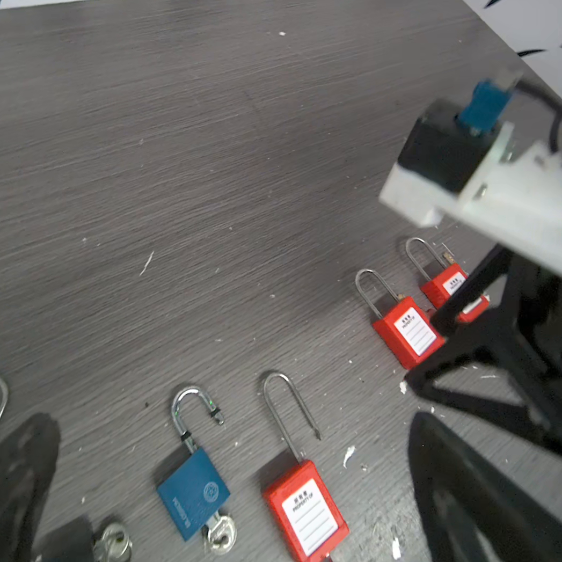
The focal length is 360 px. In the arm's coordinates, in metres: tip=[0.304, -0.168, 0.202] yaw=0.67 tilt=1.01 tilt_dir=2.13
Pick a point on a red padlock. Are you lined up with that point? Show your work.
Red padlock: at (298, 498)
Where the gripper would land if lowered vertically: (175, 450)
Error right in the picture ≈ 0.082 m
Error up in the picture ≈ -0.027 m
Picture right, in the arm's axes = (cos(yaw), sin(yaw)) = (cos(0.67), sin(0.67)) = (0.784, 0.621)
Picture up, in the arm's axes = (-sin(yaw), cos(yaw)) = (-0.621, 0.784)
Move = error right * picture right + error up * picture up = 0.082 * (0.784, 0.621) + (-0.027) * (-0.621, 0.784) = (0.081, 0.030) m
New position = tip + move = (0.304, -0.168) + (0.081, 0.030) = (0.385, -0.138) m
Distance to move = sqrt(0.081^2 + 0.030^2) = 0.086 m
Lined up (within 0.02 m)? 0.086 >= 0.02, so no
